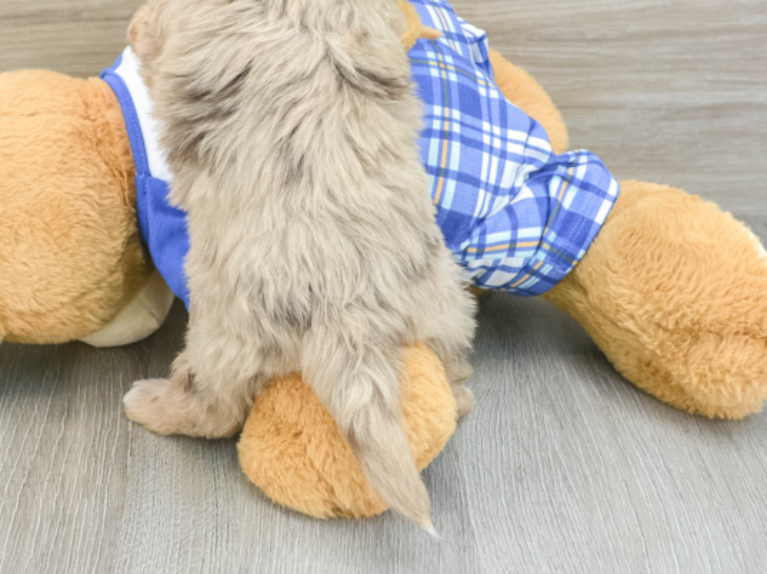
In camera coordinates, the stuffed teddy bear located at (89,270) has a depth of 55.8 centimeters.
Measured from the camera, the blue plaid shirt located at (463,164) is 53.5 centimeters away.
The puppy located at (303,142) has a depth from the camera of 46.5 centimeters.
